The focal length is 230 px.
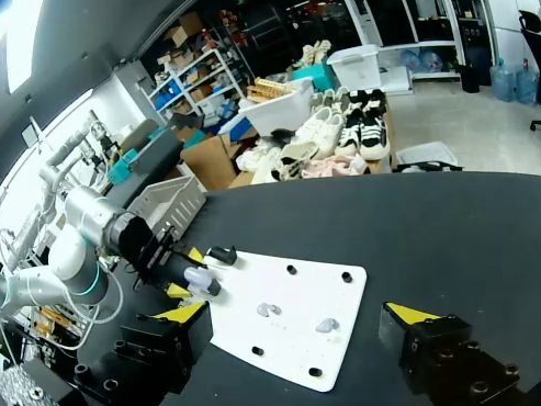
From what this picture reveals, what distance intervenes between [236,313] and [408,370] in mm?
286

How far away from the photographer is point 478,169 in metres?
1.039

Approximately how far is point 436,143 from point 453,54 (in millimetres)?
1654

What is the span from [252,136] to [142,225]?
6.159 ft

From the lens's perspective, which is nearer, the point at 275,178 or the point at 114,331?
the point at 114,331

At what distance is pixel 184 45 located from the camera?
3.052m

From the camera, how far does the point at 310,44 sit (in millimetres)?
2873

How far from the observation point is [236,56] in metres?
3.026

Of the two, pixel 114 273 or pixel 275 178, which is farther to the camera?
pixel 275 178

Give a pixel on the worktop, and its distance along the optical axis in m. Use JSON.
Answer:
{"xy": [468, 263], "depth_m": 0.194}

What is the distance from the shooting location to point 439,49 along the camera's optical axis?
1732 mm

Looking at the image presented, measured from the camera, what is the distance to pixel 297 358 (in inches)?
8.60

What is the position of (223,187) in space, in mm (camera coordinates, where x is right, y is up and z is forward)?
(-367, 126, 1773)

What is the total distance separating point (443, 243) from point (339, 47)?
136.84 inches

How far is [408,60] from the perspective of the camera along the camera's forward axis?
2.079 metres

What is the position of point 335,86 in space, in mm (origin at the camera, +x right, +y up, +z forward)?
(396, 767, 1323)

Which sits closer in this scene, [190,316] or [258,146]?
[190,316]

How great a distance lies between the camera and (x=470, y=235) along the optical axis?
21.4cm
